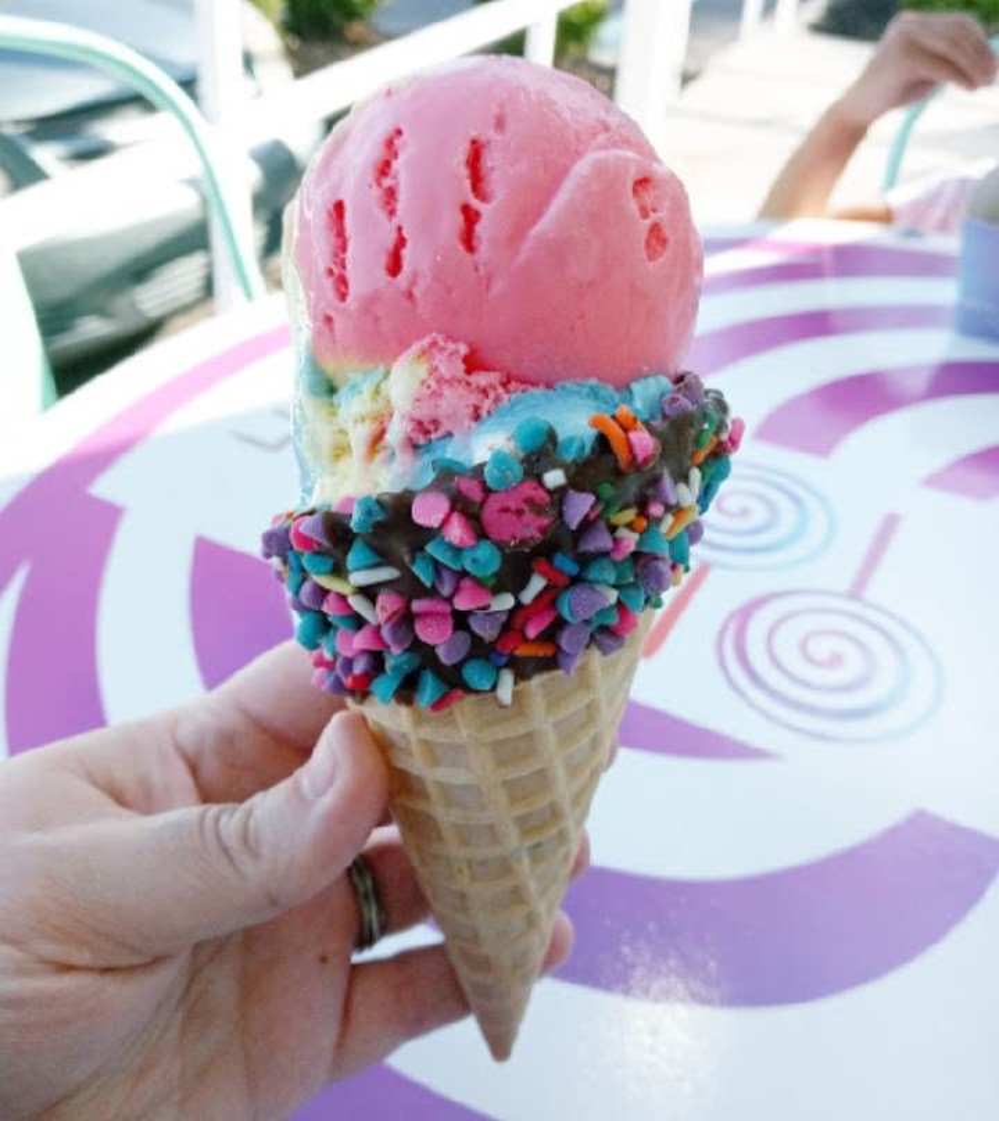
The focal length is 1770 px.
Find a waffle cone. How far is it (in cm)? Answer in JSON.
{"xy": [501, 816], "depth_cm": 36.1}
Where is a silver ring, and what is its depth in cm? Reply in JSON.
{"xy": [366, 903], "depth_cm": 40.5}
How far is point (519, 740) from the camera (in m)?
0.353
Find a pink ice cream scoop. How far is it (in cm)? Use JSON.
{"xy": [497, 232], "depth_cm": 32.3}
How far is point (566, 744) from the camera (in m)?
0.359
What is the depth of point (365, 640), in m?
0.329
